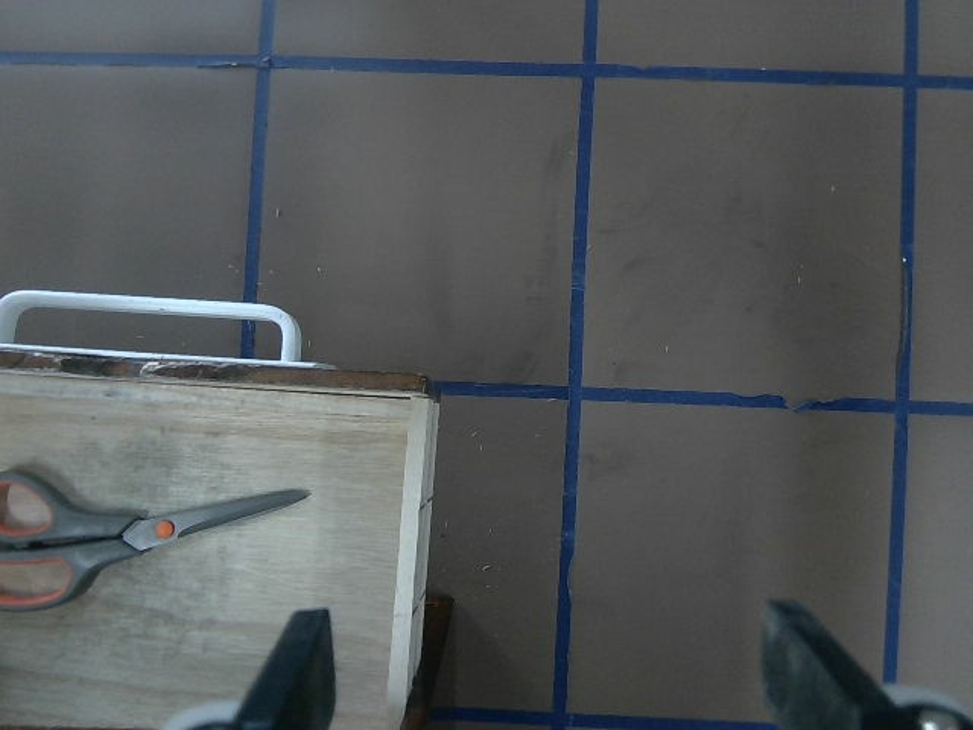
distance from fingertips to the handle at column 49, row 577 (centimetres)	36.1
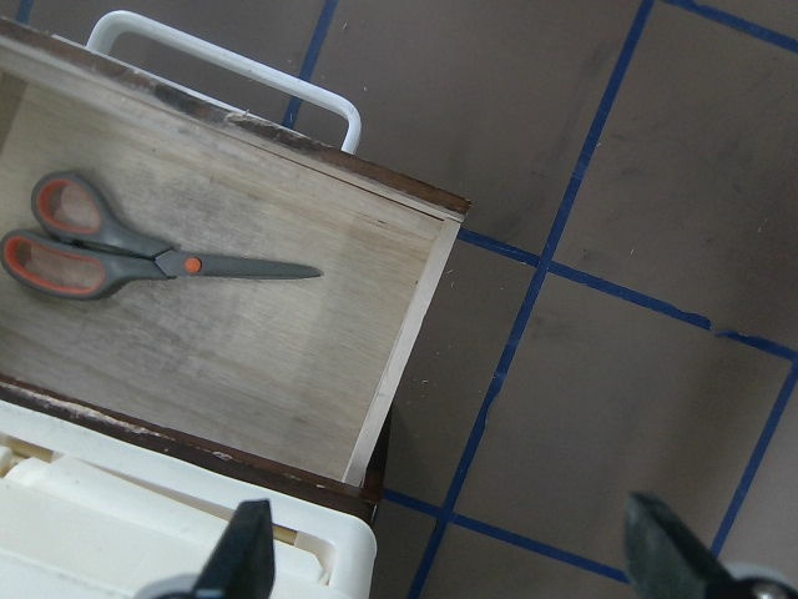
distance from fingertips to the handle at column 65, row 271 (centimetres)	32.4
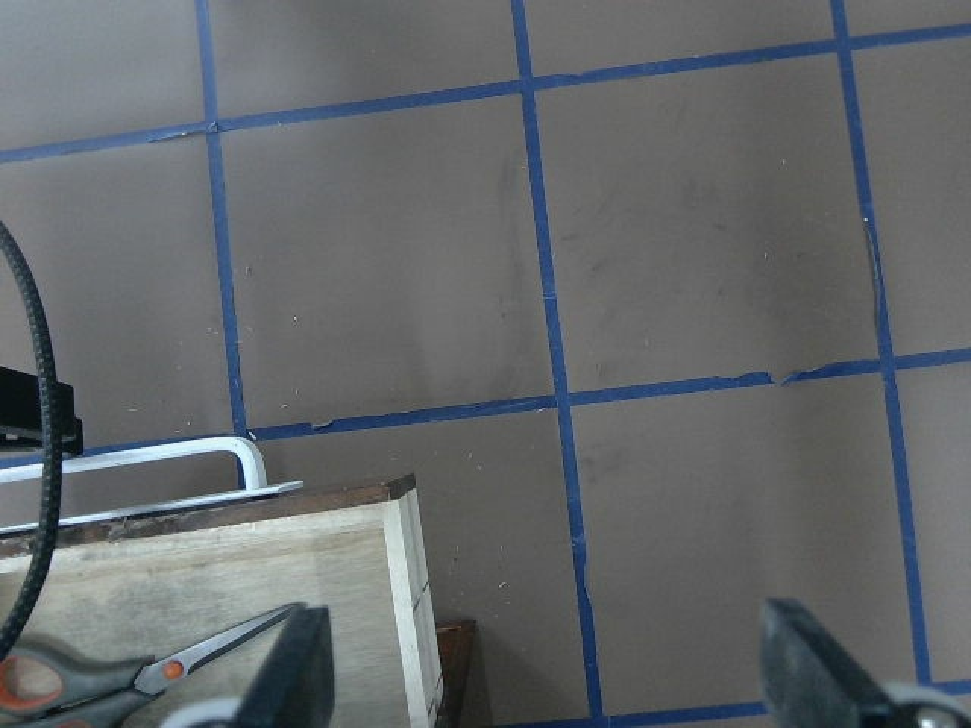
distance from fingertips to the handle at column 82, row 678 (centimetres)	36.4
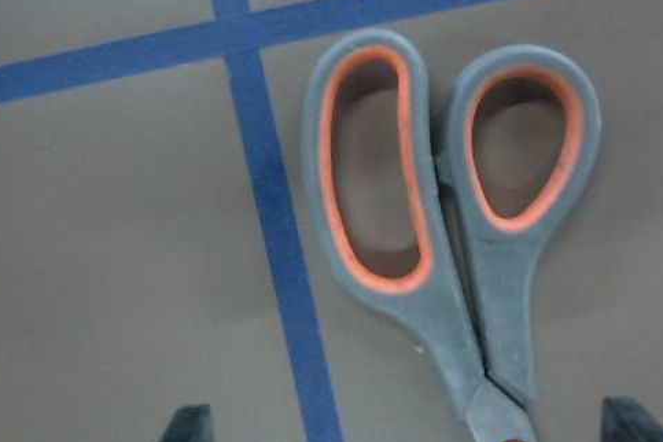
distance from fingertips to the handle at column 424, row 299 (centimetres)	3.0
